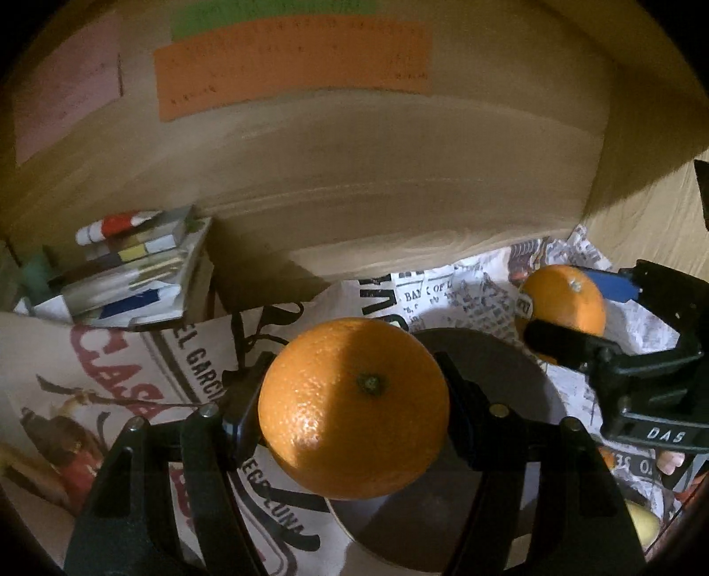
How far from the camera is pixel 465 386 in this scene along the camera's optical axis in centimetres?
8.5

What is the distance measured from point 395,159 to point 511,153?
0.444 ft

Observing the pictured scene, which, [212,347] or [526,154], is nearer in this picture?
[212,347]

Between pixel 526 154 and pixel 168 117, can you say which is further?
pixel 526 154

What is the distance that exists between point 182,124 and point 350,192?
0.147 metres

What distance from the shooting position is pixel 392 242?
0.865 ft

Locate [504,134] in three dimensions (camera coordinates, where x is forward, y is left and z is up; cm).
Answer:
(21.0, -14.8, 15.0)

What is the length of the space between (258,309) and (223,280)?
0.295 feet

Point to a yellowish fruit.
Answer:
[642, 527]

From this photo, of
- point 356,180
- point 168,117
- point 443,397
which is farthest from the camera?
point 356,180

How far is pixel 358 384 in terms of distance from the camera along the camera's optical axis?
69mm

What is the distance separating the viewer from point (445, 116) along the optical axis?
0.623ft

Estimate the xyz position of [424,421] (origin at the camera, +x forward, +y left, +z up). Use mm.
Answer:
(68, -19, -38)

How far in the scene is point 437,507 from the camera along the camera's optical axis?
129 mm

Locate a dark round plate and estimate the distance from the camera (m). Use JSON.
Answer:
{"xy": [500, 376], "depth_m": 0.194}

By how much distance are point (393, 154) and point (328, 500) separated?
255 mm

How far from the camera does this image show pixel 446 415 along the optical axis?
7.4cm

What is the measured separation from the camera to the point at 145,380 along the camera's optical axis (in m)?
0.114

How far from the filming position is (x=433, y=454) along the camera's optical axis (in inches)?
2.67
